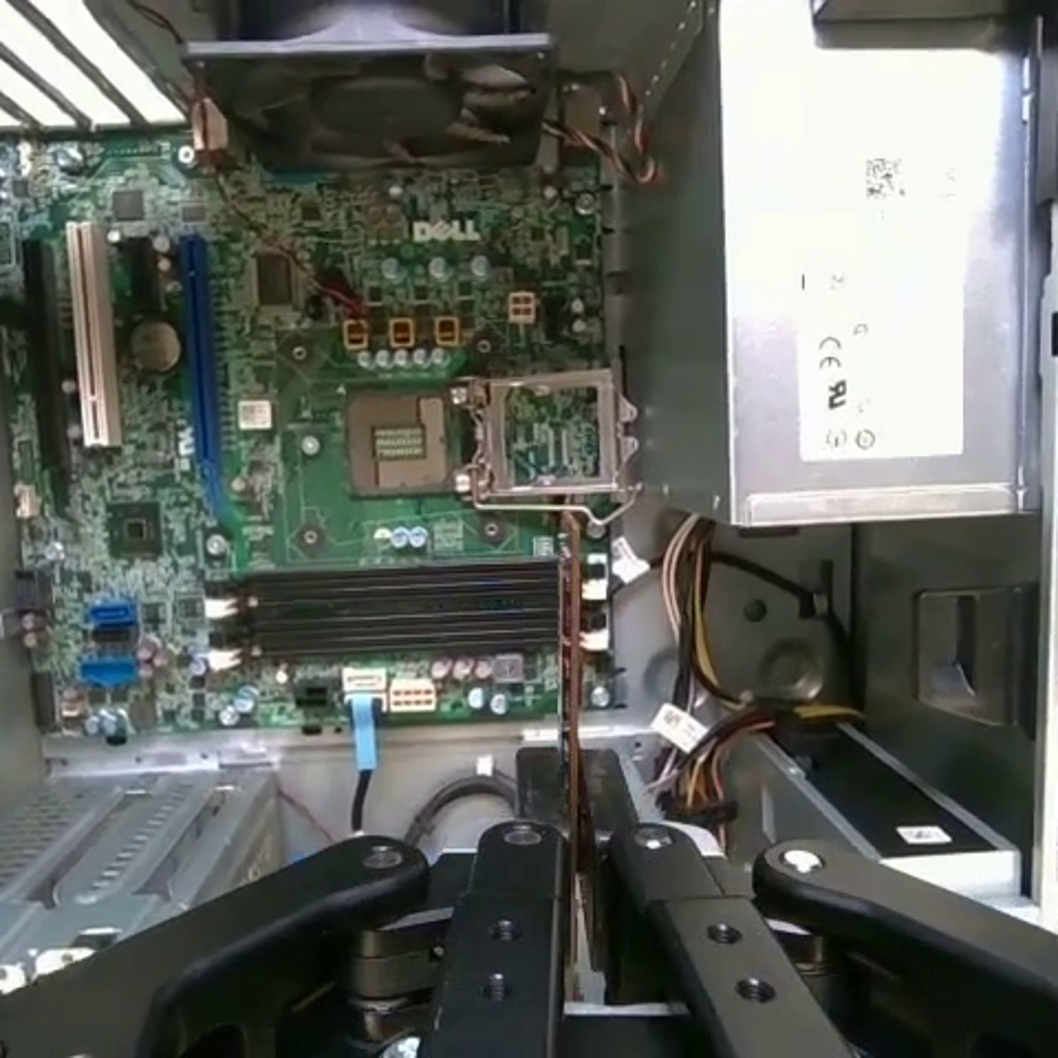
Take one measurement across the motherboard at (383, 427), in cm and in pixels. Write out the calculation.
Actual size ≈ 24.7 cm
Edges: (13, 442), (625, 418)
Size in pixels = √((625 - 13)² + (442 - 418)²) = 612 px
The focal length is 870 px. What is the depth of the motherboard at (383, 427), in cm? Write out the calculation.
Distance = focal length · actual size / size in pixels = 870 · 24.7 / 612 = 35.1 cm
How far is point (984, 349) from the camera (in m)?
0.220
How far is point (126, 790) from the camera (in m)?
0.355
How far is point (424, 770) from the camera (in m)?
0.387
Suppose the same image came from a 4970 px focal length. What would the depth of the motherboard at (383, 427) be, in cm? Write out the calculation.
Distance = focal length · actual size / size in pixels = 4970 · 24.7 / 612 = 200.6 cm
